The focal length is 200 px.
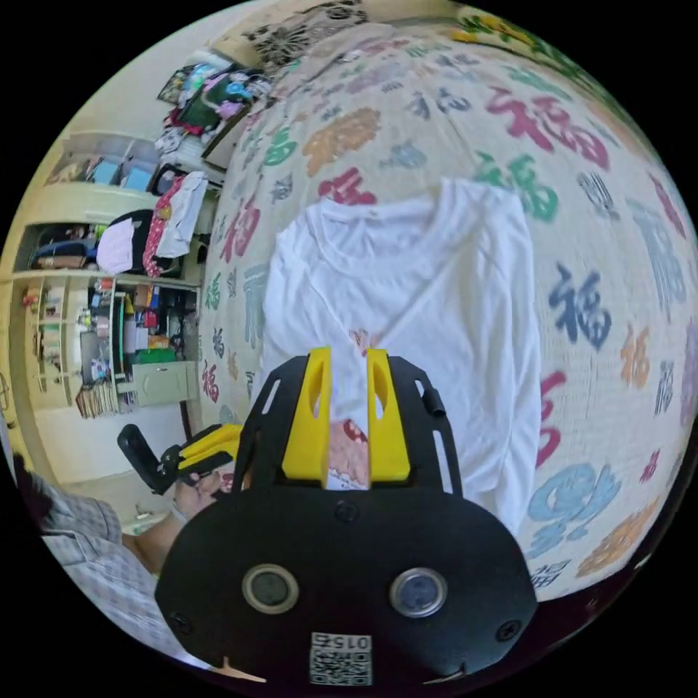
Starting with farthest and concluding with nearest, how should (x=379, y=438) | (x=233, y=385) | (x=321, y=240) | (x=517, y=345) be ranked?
1. (x=233, y=385)
2. (x=321, y=240)
3. (x=517, y=345)
4. (x=379, y=438)

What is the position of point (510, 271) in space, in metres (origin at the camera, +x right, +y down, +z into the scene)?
(0.153, -0.079, 0.150)

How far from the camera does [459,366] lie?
0.613 ft

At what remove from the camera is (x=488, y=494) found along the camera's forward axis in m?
0.167

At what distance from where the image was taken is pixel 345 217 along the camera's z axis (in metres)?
0.245

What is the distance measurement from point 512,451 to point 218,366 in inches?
23.23

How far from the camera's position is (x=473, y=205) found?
159 millimetres

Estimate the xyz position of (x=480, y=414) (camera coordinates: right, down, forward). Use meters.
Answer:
(0.130, 0.060, 0.176)

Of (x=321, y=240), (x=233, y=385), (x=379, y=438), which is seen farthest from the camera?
(x=233, y=385)

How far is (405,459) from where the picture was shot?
0.062 metres

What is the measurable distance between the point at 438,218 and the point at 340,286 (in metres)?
0.145

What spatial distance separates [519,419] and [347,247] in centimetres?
28.1

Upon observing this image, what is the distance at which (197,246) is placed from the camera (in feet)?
5.018

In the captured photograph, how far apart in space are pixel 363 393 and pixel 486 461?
0.163 meters

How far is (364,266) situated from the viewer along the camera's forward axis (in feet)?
0.775

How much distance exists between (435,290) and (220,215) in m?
0.696

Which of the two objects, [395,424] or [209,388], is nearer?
[395,424]

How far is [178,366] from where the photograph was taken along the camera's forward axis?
151.4cm

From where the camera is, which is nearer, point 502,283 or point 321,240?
point 502,283

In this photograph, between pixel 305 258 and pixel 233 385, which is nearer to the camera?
pixel 305 258

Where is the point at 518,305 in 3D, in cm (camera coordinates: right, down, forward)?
(15.8, -4.6, 15.0)

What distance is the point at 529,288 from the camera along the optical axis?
0.465 feet

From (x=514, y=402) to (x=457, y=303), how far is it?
11.3 centimetres
